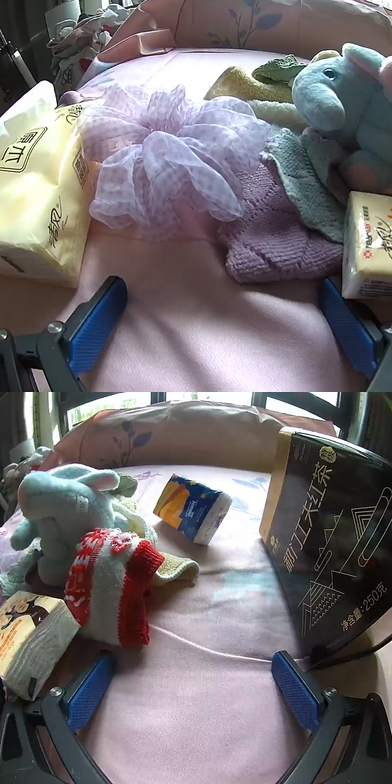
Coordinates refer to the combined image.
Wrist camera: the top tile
Between the grey-green cloth at pixel (306, 179) and the yellow towel at pixel (243, 84), the greater distance from the camera belongs to the yellow towel.
The distance from the camera to the spot at (120, 284) comes out to 9.8 cm.
The camera sees the blue plush elephant at pixel (362, 97) at a depth of 9.8 cm.
From where the picture was taken, the purple knit cloth at pixel (273, 239) is about 9.8 cm away.
The pink bed sheet at pixel (209, 343) sits 8.1 cm from the camera.
Along the camera's viewing axis, the spot at (365, 196) is 8.7 cm out.
The segment joining the spot at (120, 284) and the blue plush elephant at pixel (362, 97) has a length of 16.6 cm.
From the viewpoint of this photo, the spot at (209, 339) is 8.2 cm away.
